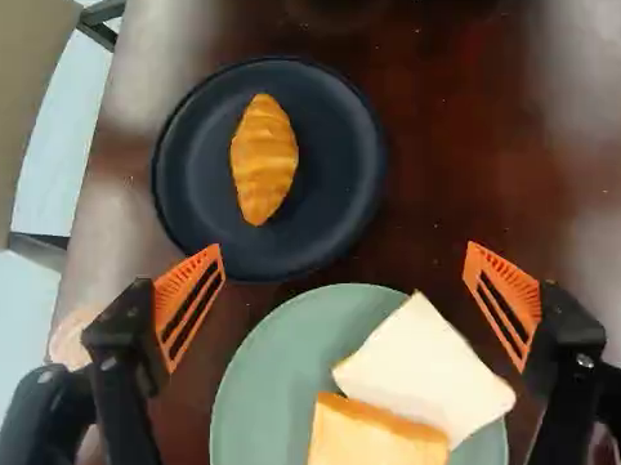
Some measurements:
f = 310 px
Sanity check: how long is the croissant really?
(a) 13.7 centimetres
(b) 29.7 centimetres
(a) 13.7 centimetres

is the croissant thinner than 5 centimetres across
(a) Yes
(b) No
(b) No

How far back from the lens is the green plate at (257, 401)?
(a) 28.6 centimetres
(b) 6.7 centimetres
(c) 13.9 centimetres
(a) 28.6 centimetres

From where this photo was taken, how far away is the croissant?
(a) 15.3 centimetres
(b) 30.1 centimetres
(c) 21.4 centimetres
(b) 30.1 centimetres

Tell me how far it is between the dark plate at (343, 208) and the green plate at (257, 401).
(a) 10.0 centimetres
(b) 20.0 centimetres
(b) 20.0 centimetres

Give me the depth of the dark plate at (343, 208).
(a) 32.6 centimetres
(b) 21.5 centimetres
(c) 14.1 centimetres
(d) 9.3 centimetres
(a) 32.6 centimetres

